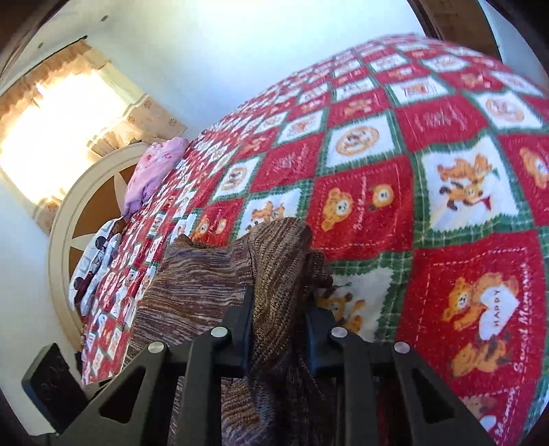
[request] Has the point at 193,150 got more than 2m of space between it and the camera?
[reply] no
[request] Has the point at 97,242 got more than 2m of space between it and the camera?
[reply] no
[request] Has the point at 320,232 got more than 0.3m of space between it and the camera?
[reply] no
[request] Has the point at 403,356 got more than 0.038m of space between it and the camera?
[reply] yes
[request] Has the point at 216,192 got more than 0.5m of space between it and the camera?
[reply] no
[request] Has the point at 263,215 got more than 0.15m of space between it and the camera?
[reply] yes
